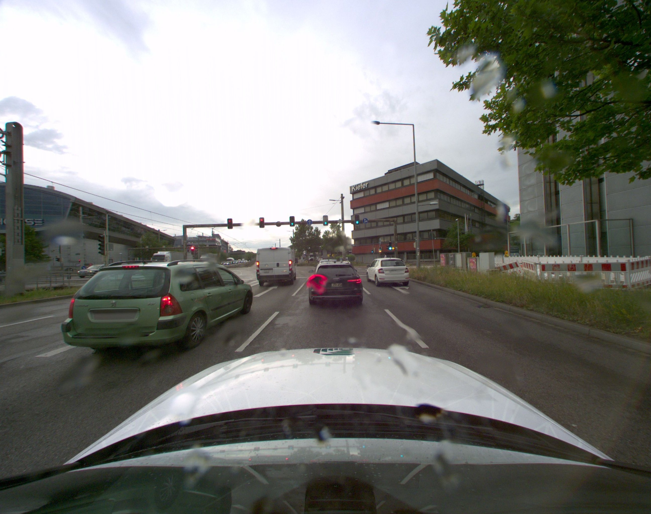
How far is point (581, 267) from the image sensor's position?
8465 millimetres

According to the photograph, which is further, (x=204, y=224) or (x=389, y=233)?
(x=389, y=233)

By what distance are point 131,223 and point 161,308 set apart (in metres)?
98.5

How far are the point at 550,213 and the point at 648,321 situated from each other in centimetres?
2201

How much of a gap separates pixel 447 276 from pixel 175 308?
11320 mm

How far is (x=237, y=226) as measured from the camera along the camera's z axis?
82.6 ft

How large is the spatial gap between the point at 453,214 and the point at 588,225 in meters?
37.7

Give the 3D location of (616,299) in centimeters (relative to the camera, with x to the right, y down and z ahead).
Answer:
(602, 92, 512)

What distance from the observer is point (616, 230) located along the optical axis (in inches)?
635

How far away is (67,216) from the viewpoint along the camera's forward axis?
167 ft

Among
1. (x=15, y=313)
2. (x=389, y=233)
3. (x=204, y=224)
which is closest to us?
(x=15, y=313)

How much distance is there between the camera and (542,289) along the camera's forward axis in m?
6.95

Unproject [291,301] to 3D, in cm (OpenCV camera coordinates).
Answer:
(-135, 159, 852)

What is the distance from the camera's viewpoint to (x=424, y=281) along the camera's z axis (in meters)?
12.9

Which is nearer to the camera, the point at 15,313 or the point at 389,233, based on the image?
the point at 15,313

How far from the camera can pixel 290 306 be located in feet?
25.6

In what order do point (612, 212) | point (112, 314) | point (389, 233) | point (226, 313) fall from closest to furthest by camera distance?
point (112, 314)
point (226, 313)
point (612, 212)
point (389, 233)

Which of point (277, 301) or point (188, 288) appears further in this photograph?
point (277, 301)

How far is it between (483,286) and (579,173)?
4.40 metres

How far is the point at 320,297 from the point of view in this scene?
7.37 meters

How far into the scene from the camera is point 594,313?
16.6 feet

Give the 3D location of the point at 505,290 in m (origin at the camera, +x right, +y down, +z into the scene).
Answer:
(5.62, 1.10, 7.81)

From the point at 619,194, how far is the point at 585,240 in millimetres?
3494
